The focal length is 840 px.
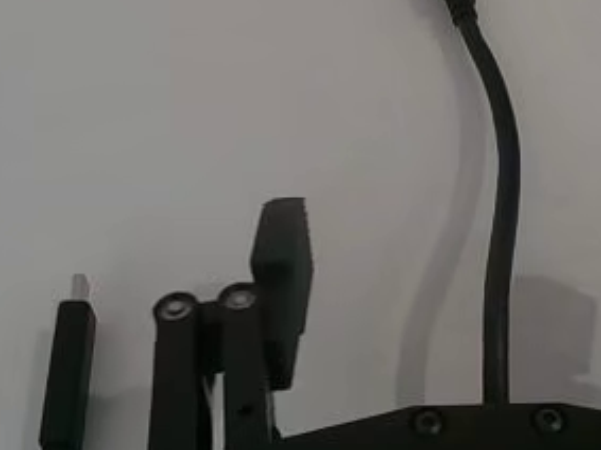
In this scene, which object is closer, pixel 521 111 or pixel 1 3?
pixel 521 111

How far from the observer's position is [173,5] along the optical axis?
26.9cm

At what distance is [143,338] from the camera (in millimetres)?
216

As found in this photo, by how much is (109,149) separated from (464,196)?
103mm

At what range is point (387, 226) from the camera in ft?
0.71

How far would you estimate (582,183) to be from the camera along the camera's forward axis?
8.10 inches

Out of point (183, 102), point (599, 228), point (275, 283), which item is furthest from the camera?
point (183, 102)

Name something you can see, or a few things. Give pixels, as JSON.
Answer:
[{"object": "thin black flexible data cable", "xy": [502, 141]}]

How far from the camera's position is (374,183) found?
0.728ft

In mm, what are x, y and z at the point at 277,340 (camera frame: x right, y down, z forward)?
(-4, 20, 151)

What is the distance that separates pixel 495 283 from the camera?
0.611 feet

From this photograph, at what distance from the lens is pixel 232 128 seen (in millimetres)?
243

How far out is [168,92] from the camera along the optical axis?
254 millimetres

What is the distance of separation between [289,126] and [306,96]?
11mm

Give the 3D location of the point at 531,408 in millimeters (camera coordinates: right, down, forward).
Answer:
(31, 25, 112)

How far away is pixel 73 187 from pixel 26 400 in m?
0.06

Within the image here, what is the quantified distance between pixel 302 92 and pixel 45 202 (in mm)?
77

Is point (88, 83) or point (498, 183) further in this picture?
point (88, 83)
